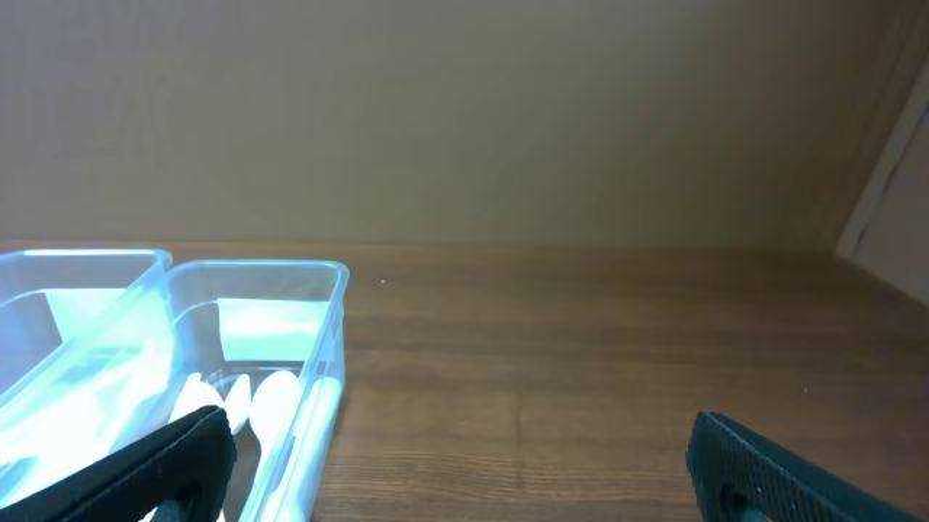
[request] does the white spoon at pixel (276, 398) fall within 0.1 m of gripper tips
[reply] no
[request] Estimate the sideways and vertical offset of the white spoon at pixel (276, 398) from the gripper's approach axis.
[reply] 0.137 m to the left and 0.166 m down
